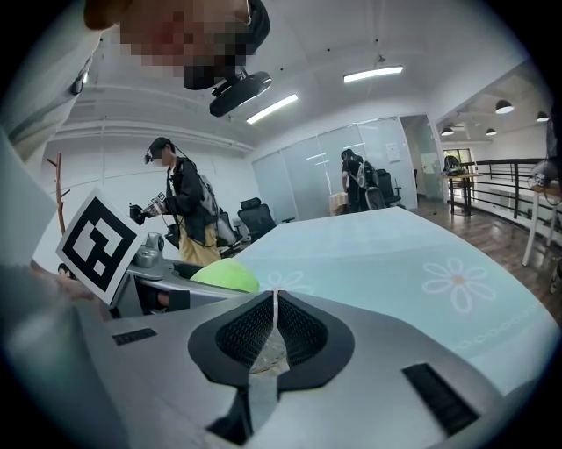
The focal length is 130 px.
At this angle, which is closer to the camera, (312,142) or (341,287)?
(341,287)

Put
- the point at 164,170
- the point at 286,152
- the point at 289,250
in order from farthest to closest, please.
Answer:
the point at 286,152
the point at 164,170
the point at 289,250

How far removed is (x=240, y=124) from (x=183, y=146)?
5.802 ft

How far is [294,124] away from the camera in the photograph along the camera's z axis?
3127 millimetres

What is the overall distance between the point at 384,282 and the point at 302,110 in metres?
4.202

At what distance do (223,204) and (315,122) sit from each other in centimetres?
318.5

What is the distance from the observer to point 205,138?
7.620 feet

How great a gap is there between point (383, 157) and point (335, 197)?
66.38 inches

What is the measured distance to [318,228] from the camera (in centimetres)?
68.0

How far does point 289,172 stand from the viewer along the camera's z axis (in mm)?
3529

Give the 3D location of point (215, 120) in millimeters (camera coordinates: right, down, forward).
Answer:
(-1665, -2634, 2682)

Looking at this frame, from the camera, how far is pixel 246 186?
3747 millimetres

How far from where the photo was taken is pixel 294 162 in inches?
134.17

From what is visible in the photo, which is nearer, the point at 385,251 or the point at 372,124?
the point at 385,251

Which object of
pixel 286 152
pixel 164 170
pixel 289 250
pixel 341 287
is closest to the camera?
pixel 341 287

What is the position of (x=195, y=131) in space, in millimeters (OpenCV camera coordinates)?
(-1693, -1833, 2042)

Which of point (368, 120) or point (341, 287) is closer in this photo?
point (341, 287)

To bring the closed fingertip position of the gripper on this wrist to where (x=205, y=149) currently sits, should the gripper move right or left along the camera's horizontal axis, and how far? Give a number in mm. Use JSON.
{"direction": "left", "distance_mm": 1878}

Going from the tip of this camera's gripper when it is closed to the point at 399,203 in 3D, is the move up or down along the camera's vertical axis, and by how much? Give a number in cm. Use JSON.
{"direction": "up", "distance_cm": 51.5}

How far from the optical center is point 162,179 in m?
1.968

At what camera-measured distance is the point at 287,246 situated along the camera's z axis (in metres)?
0.550

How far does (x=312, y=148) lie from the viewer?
10.279ft

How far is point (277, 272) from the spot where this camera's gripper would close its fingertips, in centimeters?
28.6

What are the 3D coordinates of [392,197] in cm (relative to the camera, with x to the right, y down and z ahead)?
(245.1, -55.4, 234.9)

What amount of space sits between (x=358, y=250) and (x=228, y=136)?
4.064 meters

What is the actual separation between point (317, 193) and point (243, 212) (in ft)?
7.179

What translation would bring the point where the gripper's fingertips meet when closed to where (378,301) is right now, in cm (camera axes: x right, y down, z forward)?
(17.6, 8.2, 7.0)
